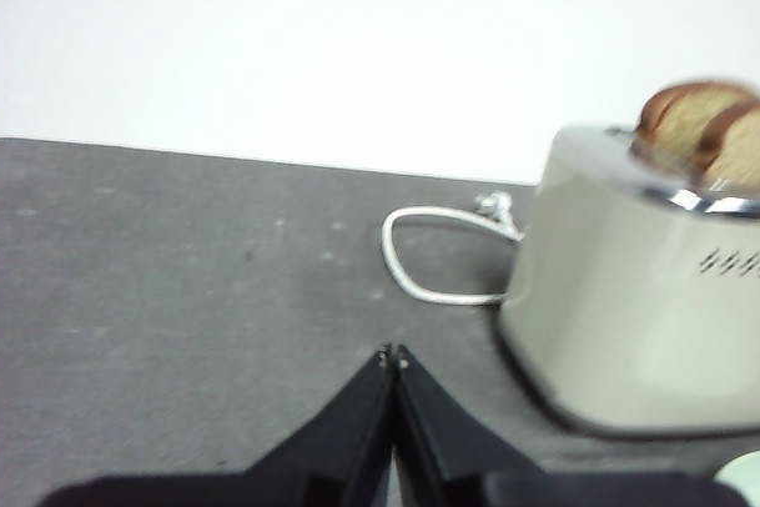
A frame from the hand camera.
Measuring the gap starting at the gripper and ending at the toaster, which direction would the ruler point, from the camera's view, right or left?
Right
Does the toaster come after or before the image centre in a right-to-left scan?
Before
